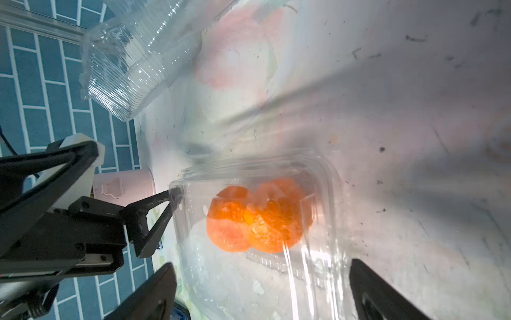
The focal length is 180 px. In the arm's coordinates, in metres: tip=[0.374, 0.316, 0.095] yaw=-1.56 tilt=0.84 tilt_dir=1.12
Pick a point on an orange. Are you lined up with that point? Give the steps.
Orange: at (221, 218)
Spot straight below the gripper: (325, 221)
Error right in the image ≈ -0.074 m
Error up in the image ≈ -0.004 m
Image right, in the arm's axes = (cos(yaw), sin(yaw)) = (cos(-1.56), sin(-1.56)) = (0.011, -1.000)
Image up, in the arm's axes = (-sin(yaw), cos(yaw)) = (1.000, 0.011)
Move = error right * image right + error up * image up = -0.074 * (0.011, -1.000) + (-0.004) * (1.000, 0.011) = (-0.005, 0.074) m
New position = tip + move = (0.374, 0.316) + (-0.005, 0.074) = (0.369, 0.390) m
Length of the move = sqrt((-0.005)^2 + 0.074^2) = 0.074 m
Lined up (within 0.02 m)? 0.074 >= 0.02, so no
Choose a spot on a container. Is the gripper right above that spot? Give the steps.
Container: at (252, 283)
Spot straight below the gripper: (325, 221)
Error right in the image ≈ -0.089 m
Error up in the image ≈ -0.105 m
Image right, in the arm's axes = (cos(yaw), sin(yaw)) = (cos(-1.56), sin(-1.56)) = (0.011, -1.000)
Image up, in the arm's axes = (-sin(yaw), cos(yaw)) = (1.000, 0.011)
Move = error right * image right + error up * image up = -0.089 * (0.011, -1.000) + (-0.105) * (1.000, 0.011) = (-0.106, 0.088) m
New position = tip + move = (0.374, 0.316) + (-0.106, 0.088) = (0.268, 0.404) m
Length of the move = sqrt((-0.106)^2 + 0.088^2) = 0.138 m
Lined up (within 0.02 m)? 0.138 >= 0.02, so no
